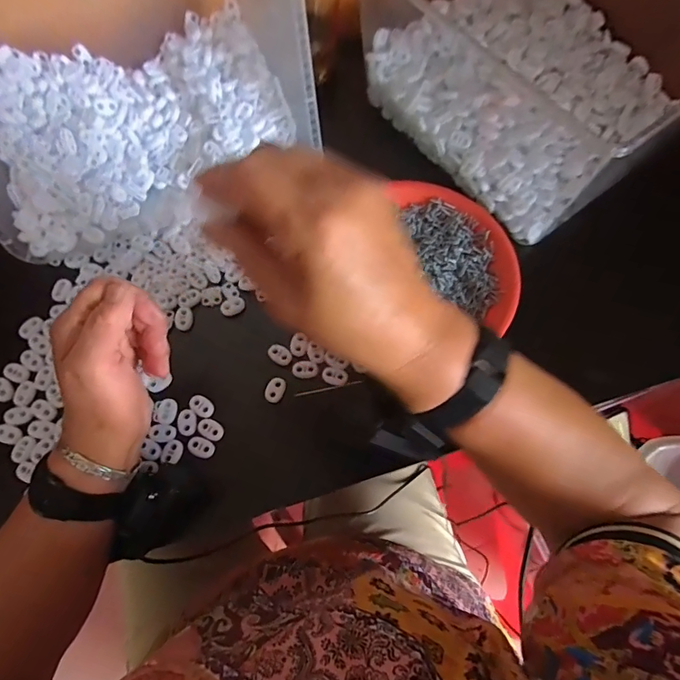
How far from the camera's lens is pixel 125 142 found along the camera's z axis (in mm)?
449

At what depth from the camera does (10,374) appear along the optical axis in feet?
1.25

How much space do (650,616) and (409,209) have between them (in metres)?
0.37

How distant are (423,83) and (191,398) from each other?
1.273ft

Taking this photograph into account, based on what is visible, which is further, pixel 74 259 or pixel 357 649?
pixel 74 259

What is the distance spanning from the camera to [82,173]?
0.43 meters

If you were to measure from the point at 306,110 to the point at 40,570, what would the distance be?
0.41 m

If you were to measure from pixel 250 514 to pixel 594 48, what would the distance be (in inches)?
24.02

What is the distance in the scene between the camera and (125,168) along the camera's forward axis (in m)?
0.45

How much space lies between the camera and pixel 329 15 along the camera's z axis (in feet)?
1.65

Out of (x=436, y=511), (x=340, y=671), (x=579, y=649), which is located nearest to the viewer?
(x=579, y=649)

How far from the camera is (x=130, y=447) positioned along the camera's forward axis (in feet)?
0.95

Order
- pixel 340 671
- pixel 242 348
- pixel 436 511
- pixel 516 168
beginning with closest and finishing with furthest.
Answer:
pixel 340 671 < pixel 242 348 < pixel 516 168 < pixel 436 511

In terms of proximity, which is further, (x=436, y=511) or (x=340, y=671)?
(x=436, y=511)

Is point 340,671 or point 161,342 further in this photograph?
point 161,342

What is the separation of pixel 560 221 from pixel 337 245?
352 millimetres

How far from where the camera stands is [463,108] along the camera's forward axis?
0.47 metres

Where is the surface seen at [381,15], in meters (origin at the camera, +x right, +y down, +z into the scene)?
(0.045, -0.348, 0.528)

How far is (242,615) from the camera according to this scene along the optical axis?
0.31 m

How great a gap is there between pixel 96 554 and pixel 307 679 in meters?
0.17

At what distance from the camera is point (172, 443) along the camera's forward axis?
1.190 ft

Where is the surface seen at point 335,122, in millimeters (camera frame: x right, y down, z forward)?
(-7, -256, 566)

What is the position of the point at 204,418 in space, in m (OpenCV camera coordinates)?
(-0.118, 0.071, 0.373)
